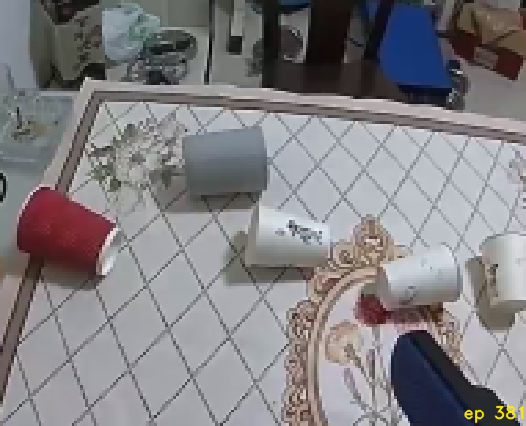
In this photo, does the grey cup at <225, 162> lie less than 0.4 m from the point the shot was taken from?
nope

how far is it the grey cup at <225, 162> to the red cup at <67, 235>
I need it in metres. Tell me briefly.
0.212 m or so.

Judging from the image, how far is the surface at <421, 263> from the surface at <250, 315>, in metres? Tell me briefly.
They're about 0.207 m apart.

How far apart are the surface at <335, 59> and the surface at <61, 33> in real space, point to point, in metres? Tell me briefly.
About 0.768 m, straight-line.

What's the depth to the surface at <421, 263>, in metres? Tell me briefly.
Close to 0.558 m.

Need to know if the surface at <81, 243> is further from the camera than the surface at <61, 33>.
nope

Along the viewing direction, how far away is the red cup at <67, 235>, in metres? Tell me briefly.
The red cup at <67, 235> sits about 0.531 m away.

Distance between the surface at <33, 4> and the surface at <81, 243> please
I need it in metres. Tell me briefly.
Roughly 0.849 m in a straight line.

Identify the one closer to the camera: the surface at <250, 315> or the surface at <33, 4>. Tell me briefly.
The surface at <250, 315>, by the look of it.

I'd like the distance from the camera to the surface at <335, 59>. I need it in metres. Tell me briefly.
Roughly 1.397 m.

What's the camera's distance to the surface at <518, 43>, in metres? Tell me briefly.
It's roughly 2.050 m from the lens.

